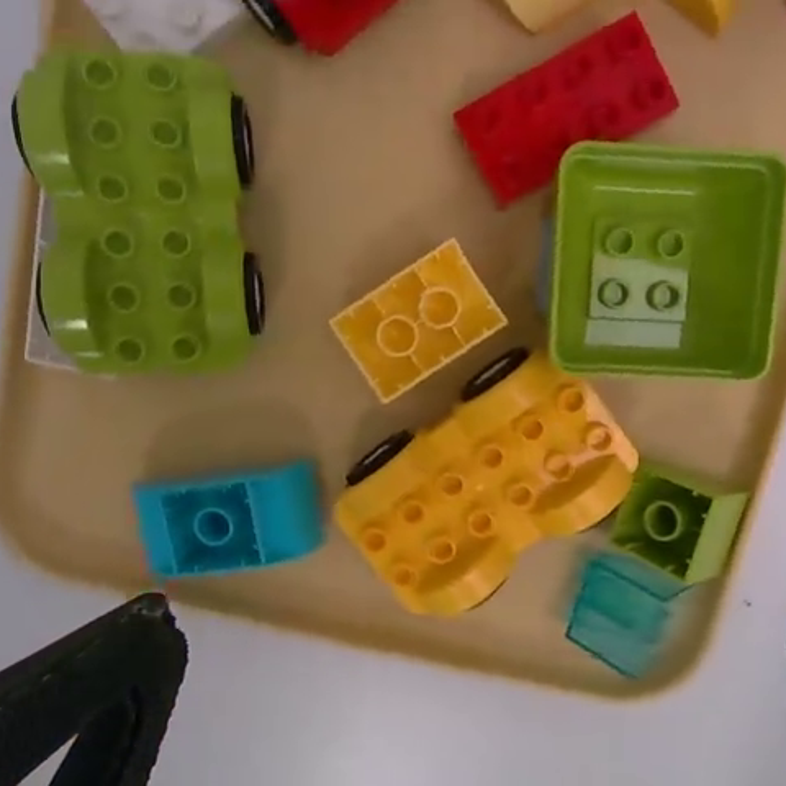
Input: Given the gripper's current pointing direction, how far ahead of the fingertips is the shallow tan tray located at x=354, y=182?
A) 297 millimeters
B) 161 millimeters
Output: B) 161 millimeters
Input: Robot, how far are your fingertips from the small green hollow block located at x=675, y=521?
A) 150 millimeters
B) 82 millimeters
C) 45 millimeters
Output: A) 150 millimeters
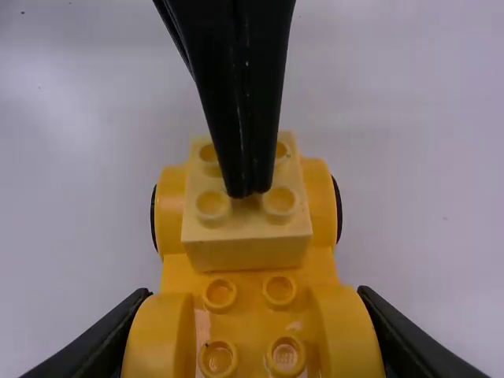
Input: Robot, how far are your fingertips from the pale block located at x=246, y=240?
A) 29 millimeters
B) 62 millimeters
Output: A) 29 millimeters
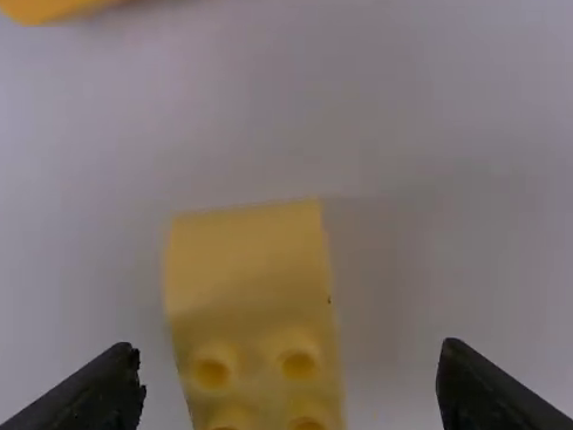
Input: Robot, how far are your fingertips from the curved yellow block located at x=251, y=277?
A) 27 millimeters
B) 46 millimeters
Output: A) 27 millimeters
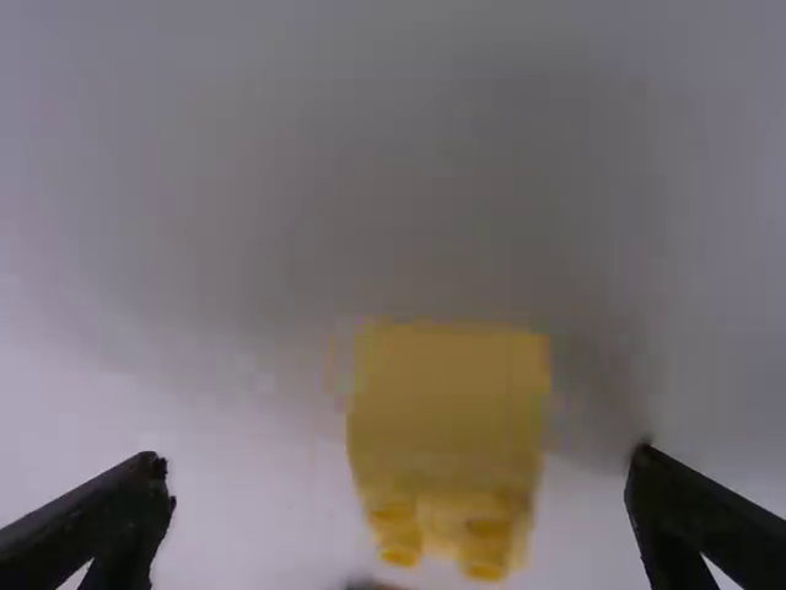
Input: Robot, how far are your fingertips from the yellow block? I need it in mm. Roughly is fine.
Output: 24 millimeters
